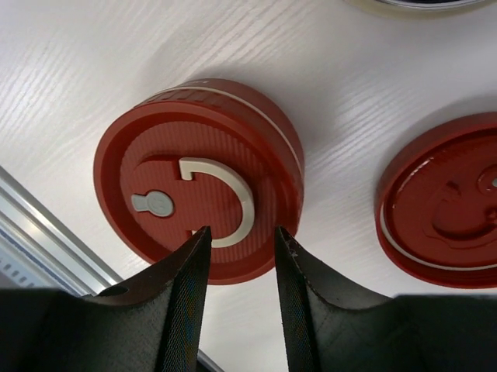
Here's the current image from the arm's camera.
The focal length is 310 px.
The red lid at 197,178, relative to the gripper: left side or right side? left
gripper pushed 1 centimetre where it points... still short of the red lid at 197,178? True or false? true
